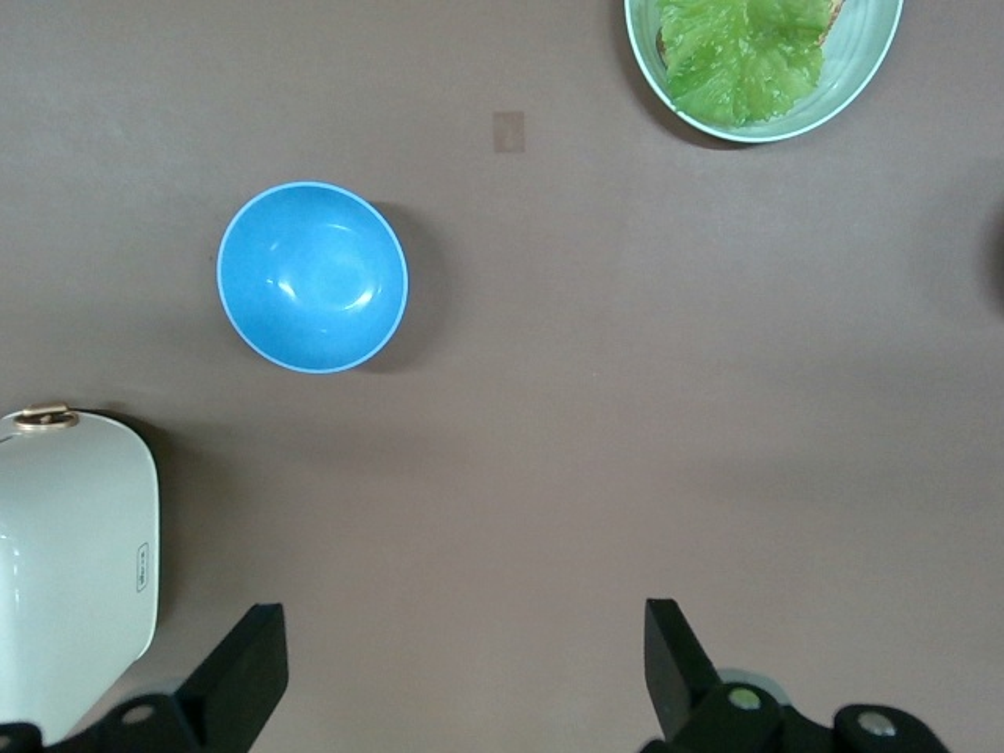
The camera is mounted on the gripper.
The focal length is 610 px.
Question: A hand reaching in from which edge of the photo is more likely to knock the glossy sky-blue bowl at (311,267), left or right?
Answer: Left

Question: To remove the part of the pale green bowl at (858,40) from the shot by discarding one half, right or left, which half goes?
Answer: Right

